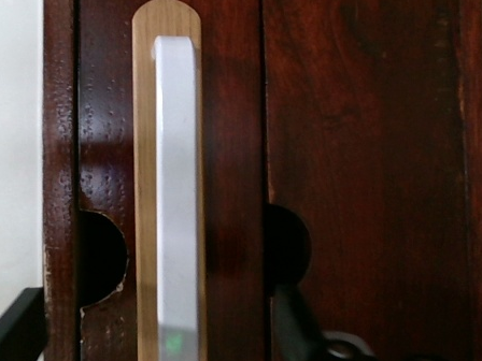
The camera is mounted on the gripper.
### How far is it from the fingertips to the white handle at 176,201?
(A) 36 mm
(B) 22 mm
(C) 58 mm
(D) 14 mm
A

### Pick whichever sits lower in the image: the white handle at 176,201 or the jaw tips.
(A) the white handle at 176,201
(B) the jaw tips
B

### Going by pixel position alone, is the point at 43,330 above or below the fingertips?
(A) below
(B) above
A

